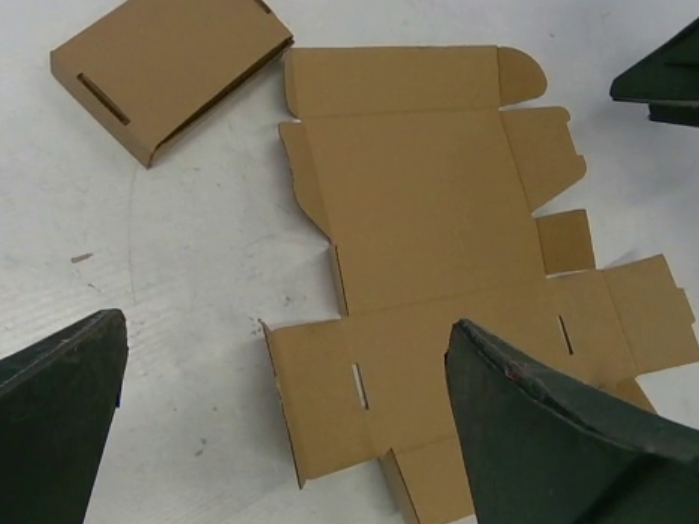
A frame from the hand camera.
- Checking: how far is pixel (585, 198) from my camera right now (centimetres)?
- 50.1 cm.
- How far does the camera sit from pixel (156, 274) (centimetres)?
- Looks like 34.5 cm.
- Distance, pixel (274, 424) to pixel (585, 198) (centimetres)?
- 31.9 cm
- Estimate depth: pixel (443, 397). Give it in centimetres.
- Close to 40.3 cm.
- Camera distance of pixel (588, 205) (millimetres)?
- About 500 mm from the camera.
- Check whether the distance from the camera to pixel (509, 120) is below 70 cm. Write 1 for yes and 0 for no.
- 1
